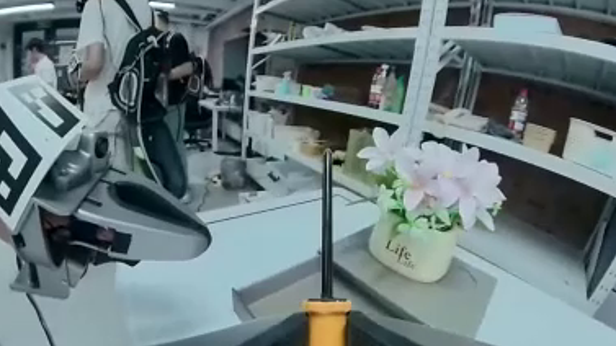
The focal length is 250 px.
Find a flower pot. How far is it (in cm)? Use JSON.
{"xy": [420, 253], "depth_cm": 31.1}
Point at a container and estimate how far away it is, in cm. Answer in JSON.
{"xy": [538, 137], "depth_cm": 74.3}
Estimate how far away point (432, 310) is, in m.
0.27
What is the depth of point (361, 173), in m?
1.43
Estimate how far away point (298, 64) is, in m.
2.64
